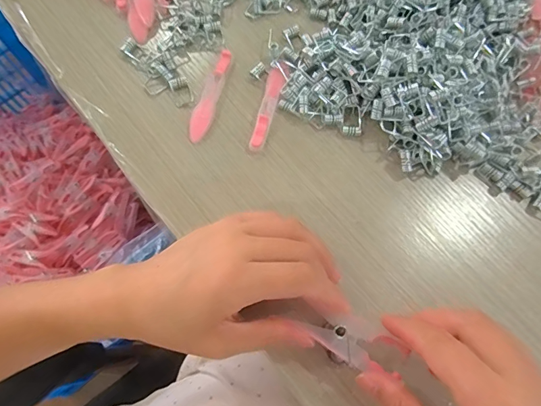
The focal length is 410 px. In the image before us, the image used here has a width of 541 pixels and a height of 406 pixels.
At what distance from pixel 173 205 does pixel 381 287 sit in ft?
0.497

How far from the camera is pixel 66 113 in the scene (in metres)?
0.924

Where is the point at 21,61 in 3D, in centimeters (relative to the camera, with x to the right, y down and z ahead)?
(-59.4, -33.7, 98.8)

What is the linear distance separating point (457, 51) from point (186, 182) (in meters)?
0.216

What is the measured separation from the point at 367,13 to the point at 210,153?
0.541 feet

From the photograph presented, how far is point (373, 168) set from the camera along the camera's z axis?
0.968 feet

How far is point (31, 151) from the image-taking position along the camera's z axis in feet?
2.824

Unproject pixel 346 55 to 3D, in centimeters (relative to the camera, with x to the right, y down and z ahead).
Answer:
(5.6, -10.9, 30.5)

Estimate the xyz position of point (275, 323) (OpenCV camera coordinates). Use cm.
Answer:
(0.3, 6.7, 23.1)

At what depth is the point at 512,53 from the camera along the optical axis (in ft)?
1.038

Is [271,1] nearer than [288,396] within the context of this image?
No

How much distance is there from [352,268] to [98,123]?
8.42 inches

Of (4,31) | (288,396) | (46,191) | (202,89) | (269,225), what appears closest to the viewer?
(269,225)

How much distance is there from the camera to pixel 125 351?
20.75 inches

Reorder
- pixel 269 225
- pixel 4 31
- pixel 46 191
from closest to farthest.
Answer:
pixel 269 225, pixel 46 191, pixel 4 31

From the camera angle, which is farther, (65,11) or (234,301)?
(65,11)

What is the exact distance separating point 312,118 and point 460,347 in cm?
18.4

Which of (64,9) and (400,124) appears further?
(64,9)

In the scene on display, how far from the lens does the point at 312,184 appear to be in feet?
0.955

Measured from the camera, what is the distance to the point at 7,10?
350 millimetres

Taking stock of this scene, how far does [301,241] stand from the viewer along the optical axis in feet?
0.772

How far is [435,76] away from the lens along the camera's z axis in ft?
0.936

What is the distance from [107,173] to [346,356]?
26.57 inches
